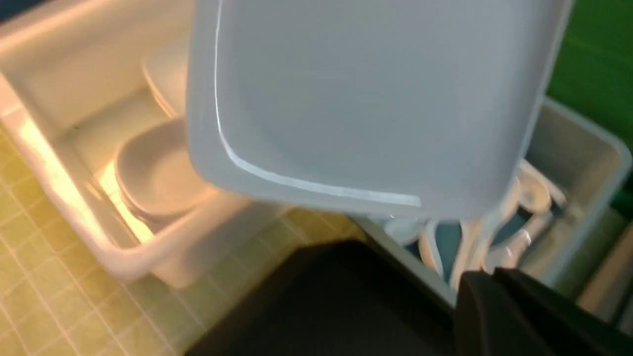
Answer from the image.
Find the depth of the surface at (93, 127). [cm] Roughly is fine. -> That's 69 cm.
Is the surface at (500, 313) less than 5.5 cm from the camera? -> no
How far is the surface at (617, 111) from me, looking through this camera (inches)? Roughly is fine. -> Roughly 21 in.
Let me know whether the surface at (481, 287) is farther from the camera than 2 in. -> yes
